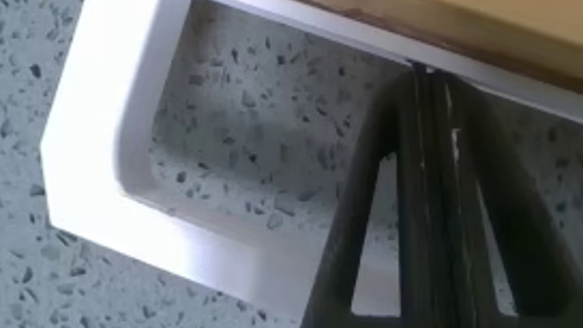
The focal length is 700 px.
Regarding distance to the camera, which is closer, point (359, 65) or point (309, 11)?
point (309, 11)

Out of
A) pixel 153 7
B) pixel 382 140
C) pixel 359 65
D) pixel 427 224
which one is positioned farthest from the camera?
pixel 359 65

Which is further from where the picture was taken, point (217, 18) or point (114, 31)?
point (217, 18)

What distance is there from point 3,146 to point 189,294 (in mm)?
64

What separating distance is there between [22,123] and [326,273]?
131 mm

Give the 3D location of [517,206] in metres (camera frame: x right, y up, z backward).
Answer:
(0.030, -0.006, -0.091)

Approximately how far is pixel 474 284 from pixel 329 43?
0.337 feet

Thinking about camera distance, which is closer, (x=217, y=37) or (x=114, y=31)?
(x=114, y=31)

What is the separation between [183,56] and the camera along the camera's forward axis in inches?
7.06

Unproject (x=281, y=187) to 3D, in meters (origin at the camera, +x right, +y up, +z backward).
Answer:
(-0.002, -0.006, -0.175)

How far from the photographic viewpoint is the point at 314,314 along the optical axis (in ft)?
0.263

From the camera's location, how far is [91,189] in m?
0.141

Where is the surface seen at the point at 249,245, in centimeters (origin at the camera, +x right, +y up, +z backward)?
(-0.7, -1.5, -13.4)

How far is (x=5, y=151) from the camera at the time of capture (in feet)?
0.632

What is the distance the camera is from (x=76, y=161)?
5.55 inches

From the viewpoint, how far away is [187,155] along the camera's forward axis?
18.1 centimetres

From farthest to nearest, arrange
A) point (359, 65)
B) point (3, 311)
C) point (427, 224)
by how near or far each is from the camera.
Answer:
point (3, 311)
point (359, 65)
point (427, 224)

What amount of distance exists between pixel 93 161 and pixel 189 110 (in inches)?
1.72

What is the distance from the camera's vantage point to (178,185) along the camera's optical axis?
18.1 cm

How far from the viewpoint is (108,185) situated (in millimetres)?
140

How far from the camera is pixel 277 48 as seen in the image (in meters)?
0.173

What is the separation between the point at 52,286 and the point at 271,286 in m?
0.083

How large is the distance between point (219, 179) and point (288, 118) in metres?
0.023
